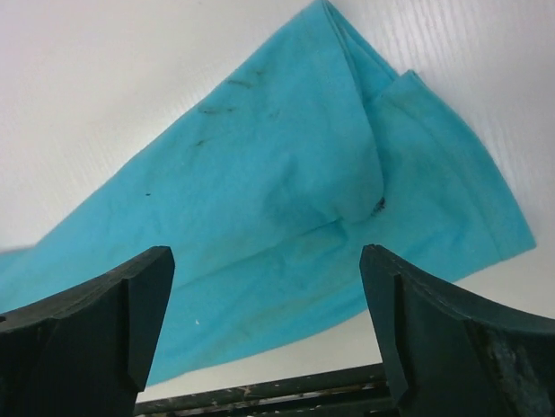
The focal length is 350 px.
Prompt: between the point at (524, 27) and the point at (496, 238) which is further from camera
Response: The point at (496, 238)

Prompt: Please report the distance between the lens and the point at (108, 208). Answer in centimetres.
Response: 26.9 centimetres

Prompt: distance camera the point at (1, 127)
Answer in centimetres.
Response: 28.0 centimetres

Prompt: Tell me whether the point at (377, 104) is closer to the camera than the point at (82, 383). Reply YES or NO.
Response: NO

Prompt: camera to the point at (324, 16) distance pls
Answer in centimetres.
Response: 19.0 centimetres

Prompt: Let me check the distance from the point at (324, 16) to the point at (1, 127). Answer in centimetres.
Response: 26.5 centimetres

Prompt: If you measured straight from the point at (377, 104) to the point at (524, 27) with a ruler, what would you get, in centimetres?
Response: 7.8 centimetres

